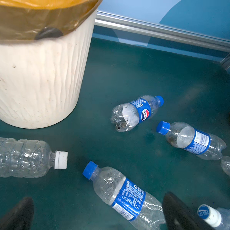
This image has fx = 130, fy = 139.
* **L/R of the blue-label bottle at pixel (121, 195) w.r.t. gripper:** Right
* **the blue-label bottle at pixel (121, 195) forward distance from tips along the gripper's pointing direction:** 3.0 inches
